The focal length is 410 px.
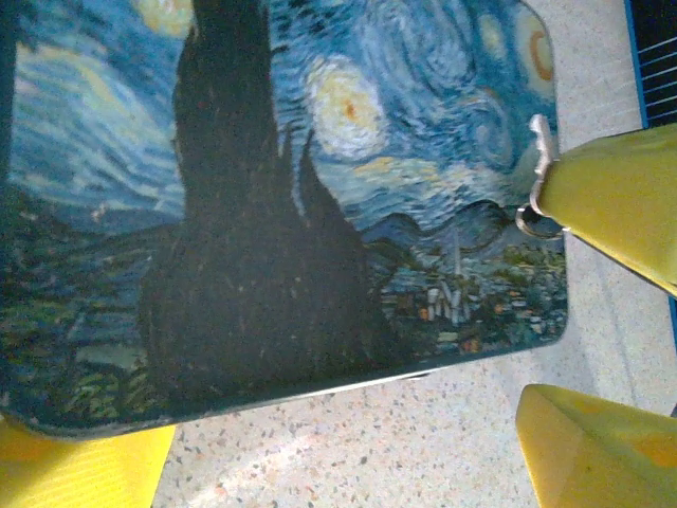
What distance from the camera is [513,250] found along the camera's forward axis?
0.132 m

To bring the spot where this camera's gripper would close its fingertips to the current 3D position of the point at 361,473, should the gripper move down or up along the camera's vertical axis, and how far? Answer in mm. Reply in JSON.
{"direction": "down", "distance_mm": 63}

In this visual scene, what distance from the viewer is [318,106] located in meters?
0.086

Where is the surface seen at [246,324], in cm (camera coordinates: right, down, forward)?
(-1.6, 1.2, 7.1)

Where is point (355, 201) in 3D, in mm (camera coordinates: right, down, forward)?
(4, -11, 90)

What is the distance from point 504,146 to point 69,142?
0.121 metres

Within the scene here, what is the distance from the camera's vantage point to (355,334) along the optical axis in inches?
3.42

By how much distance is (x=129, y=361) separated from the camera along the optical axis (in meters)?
0.060

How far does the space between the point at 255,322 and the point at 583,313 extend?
1.188ft

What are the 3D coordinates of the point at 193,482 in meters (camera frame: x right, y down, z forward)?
(-0.048, 0.076, 0.135)

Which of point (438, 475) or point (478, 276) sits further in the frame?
point (438, 475)

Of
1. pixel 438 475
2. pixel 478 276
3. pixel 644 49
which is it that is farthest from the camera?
pixel 644 49

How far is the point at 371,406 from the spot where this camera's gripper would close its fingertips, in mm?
103

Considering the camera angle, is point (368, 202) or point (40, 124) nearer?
point (40, 124)

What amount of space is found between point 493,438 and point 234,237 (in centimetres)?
24.0

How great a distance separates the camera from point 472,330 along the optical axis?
0.114m

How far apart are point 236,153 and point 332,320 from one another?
0.037 metres

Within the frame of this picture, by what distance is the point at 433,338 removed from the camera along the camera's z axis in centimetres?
10.3

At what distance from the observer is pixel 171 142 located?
0.216 ft

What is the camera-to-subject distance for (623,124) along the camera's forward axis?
472 millimetres

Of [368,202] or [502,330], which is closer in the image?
[368,202]

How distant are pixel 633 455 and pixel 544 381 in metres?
0.265

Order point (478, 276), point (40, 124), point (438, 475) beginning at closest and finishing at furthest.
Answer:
point (40, 124)
point (478, 276)
point (438, 475)

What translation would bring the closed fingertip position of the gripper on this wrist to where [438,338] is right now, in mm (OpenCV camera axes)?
(24, -13, 11)

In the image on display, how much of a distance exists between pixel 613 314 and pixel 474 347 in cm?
36.9

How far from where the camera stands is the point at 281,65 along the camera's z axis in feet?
0.265

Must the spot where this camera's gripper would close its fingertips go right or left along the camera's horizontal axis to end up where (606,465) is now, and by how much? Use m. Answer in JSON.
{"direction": "right", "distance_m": 0.041}
